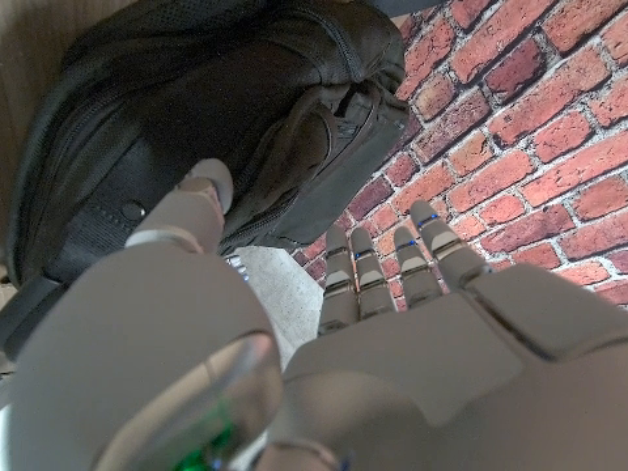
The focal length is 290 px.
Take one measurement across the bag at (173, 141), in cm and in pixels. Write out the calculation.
True size: about 37.3 cm
Opposite edges: (13, 203), (402, 54)
Apparent size = sqrt((402 - 13)^2 + (203 - 54)^2) = 417 px
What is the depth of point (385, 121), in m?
0.403
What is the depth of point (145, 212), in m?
0.182
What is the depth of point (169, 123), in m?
0.173
